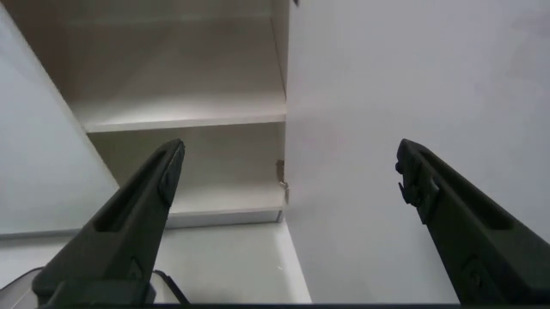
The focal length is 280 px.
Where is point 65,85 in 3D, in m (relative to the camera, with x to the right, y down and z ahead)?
(-0.410, -0.136, 0.545)

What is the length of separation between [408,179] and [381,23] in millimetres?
127

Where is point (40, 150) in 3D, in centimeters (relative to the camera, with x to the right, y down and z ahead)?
(-44.3, -0.7, 52.6)

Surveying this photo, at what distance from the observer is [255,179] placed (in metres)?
0.678

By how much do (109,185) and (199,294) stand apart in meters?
0.318

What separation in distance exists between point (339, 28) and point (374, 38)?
0.197ft

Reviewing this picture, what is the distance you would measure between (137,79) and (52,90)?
0.470 ft

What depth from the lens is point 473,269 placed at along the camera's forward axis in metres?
0.074

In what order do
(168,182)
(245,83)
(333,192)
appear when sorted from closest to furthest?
(168,182)
(333,192)
(245,83)

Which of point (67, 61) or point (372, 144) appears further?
point (67, 61)

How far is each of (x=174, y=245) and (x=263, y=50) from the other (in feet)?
1.721

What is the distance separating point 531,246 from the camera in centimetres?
6.6

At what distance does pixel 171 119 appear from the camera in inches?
18.69

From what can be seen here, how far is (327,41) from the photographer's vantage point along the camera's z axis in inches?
10.84

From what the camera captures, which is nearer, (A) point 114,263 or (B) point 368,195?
(A) point 114,263

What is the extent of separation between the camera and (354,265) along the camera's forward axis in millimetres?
307

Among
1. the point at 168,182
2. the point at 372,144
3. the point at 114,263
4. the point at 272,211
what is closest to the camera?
the point at 114,263

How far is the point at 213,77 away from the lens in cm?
53.7

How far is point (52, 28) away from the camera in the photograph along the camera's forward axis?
71.7cm

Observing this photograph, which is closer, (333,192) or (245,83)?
(333,192)

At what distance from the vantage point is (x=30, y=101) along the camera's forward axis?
44.3cm

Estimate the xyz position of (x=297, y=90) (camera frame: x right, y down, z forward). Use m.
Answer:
(0.036, -0.093, 0.405)

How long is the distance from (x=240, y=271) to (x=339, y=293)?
0.341 metres
